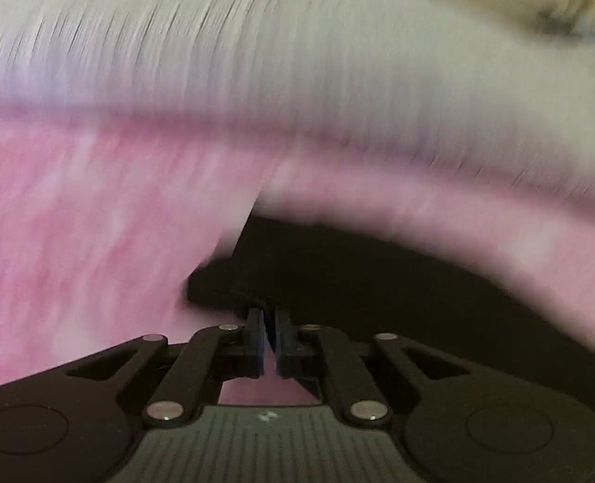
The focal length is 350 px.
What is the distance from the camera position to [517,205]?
315 millimetres

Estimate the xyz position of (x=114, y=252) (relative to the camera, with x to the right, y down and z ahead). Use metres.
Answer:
(-0.119, 0.008, 0.207)

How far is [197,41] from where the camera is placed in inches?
9.96

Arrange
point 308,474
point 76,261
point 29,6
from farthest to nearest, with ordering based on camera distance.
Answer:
1. point 29,6
2. point 76,261
3. point 308,474

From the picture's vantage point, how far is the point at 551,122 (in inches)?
11.40

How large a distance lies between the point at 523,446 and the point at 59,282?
0.238m

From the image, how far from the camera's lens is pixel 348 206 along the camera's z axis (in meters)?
0.266

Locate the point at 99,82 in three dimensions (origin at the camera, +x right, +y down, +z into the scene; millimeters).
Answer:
(-182, -148, 263)

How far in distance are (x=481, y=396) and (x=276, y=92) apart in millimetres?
274

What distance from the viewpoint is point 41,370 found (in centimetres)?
14.9

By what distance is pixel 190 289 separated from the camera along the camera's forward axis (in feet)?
0.650

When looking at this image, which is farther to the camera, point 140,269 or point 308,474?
point 140,269

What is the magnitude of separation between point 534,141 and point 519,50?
149mm

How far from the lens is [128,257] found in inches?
8.18

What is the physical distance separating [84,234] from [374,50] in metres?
0.276

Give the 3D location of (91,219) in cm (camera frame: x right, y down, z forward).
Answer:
(-14.7, -1.5, 21.8)

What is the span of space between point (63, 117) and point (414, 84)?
0.341m

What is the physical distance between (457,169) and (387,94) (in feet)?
0.363

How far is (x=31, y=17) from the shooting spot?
224 millimetres

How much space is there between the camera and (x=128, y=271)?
202 mm

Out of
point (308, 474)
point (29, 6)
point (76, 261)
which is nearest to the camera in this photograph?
point (308, 474)

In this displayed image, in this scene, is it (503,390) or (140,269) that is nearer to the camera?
(503,390)

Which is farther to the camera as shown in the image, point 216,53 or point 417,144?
point 417,144
